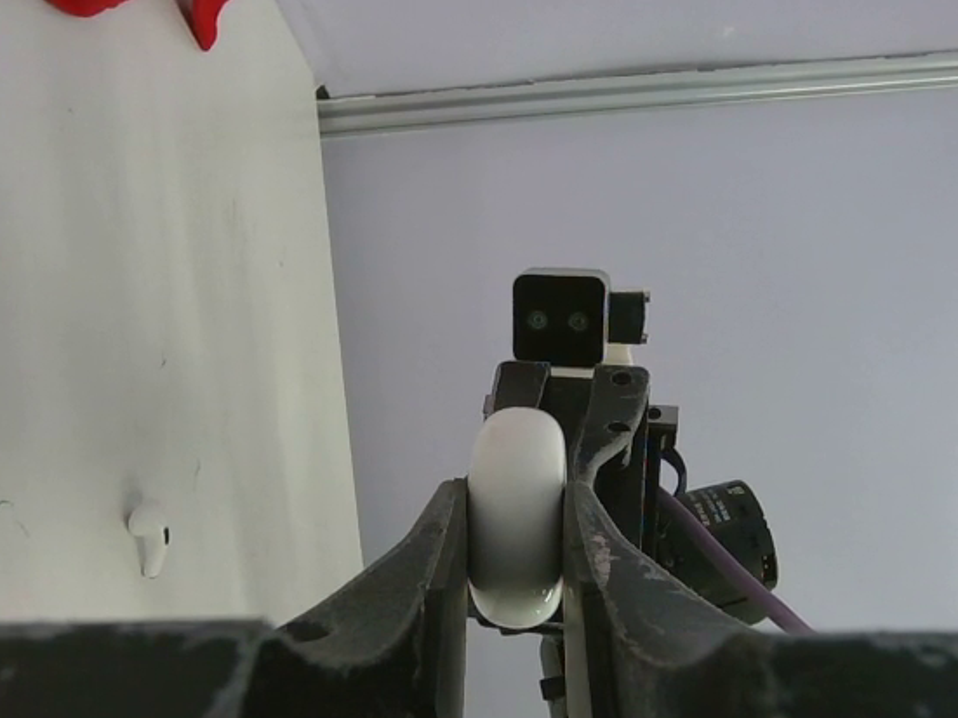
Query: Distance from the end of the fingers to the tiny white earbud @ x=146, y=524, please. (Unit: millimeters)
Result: Approximately 196 millimeters.
